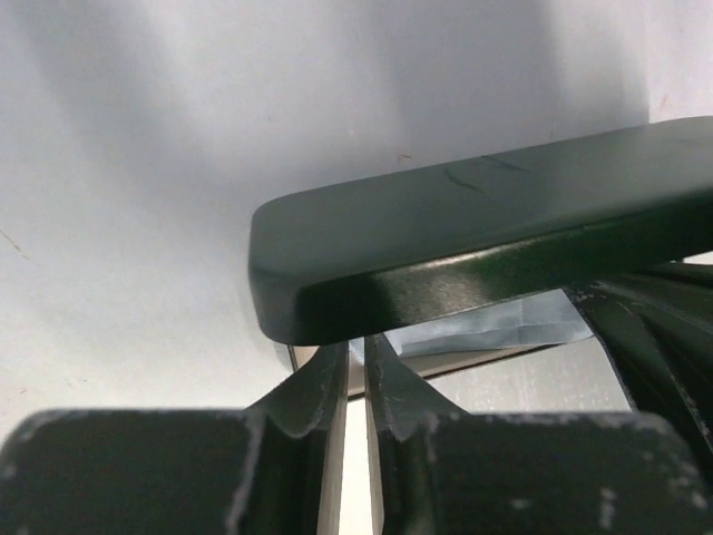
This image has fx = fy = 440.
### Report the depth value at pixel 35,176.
Estimated at 135 mm.

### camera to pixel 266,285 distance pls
I'd say 84 mm.

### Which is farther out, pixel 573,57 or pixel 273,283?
The more distant is pixel 573,57.

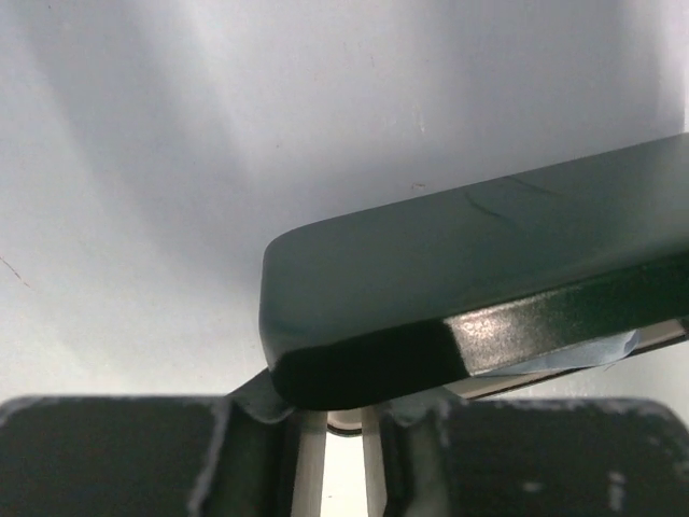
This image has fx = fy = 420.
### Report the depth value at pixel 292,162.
Estimated at 135 mm.

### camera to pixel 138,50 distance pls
I'd say 118 mm.

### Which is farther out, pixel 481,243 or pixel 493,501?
The more distant is pixel 481,243.

